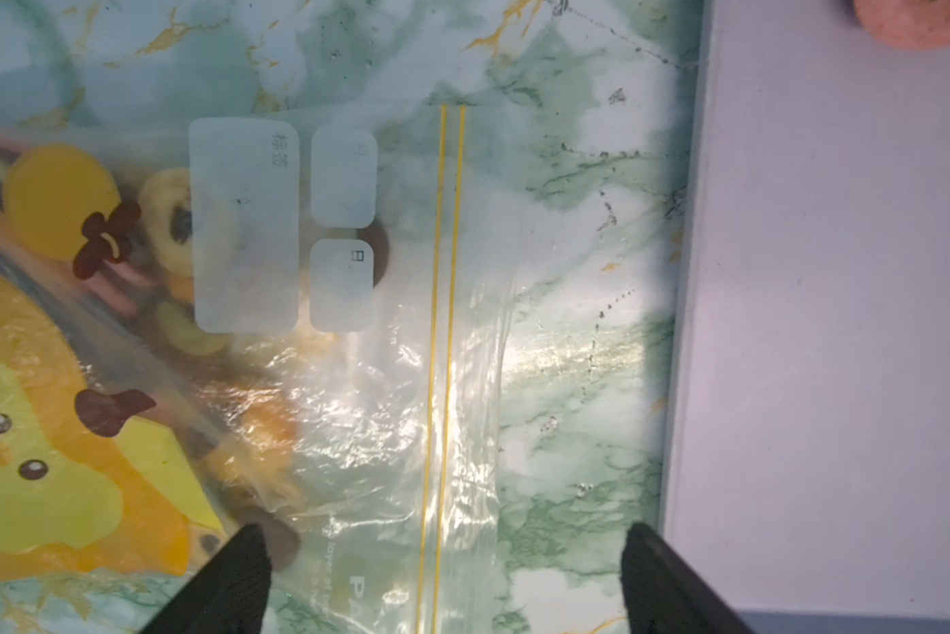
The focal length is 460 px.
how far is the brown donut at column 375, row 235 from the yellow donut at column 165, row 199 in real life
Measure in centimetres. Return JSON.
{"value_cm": 6.5}

